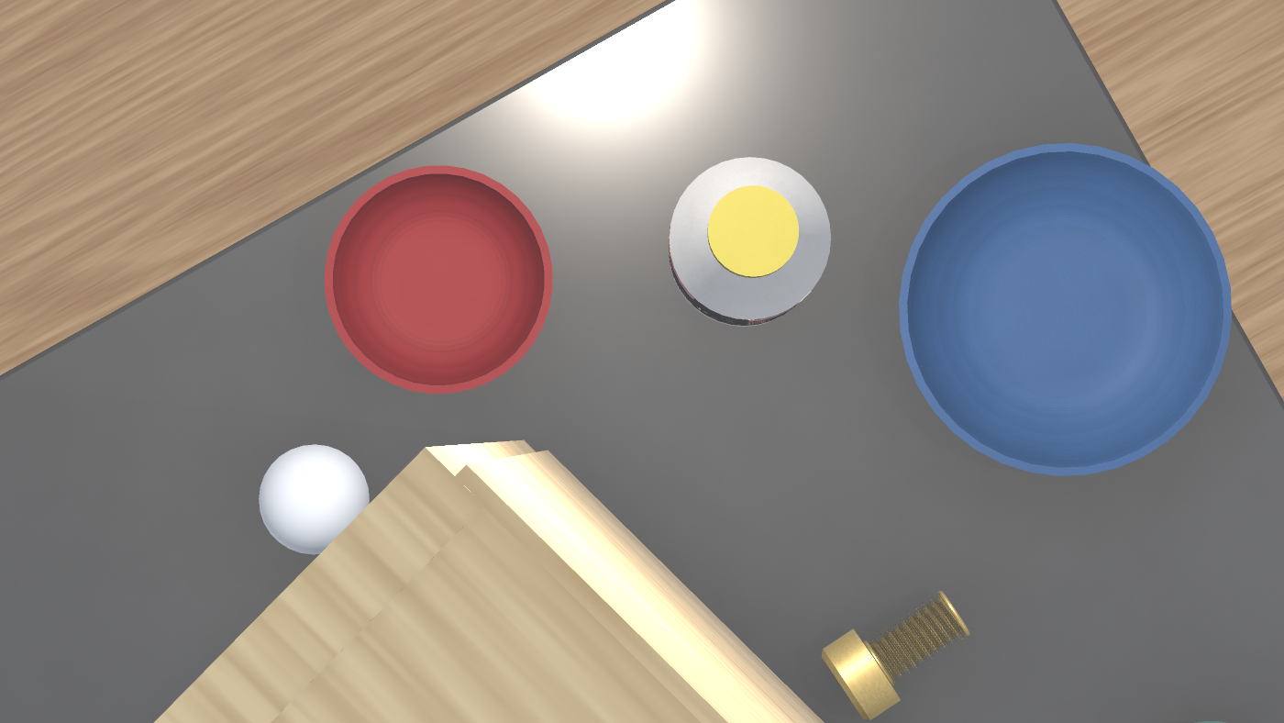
Prompt: Estimate the distance from the camera to pixel (16, 237). Give it in m. Tell me briefly.
Response: Looking through the camera, pixel (16, 237) is about 2.37 m away.

Prompt: What's the distance to the bottle at (748, 241) from the camera position, in m? Use a full sentence.
Response: The bottle at (748, 241) has a depth from the camera of 1.40 m.

Prompt: Please tell me the depth of the ball at (312, 496) as seen from the camera. Give it in m. Use a full sentence.
Response: Seen from the camera, the ball at (312, 496) lies at a depth of 1.52 m.

